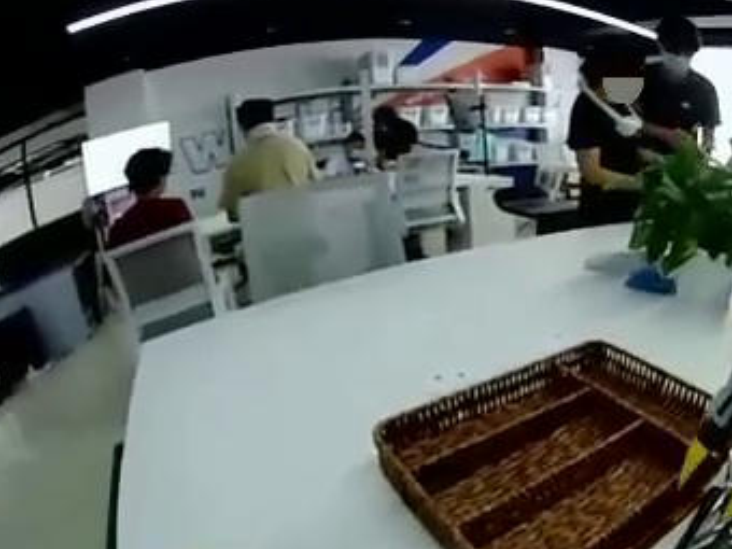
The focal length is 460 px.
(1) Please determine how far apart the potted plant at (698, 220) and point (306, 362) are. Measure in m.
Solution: 0.748
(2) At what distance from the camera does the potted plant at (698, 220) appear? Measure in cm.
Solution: 67.1
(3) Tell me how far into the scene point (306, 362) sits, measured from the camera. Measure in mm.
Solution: 731
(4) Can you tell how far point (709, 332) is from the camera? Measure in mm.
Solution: 636
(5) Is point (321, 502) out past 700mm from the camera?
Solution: No.
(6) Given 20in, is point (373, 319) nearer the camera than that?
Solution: No.
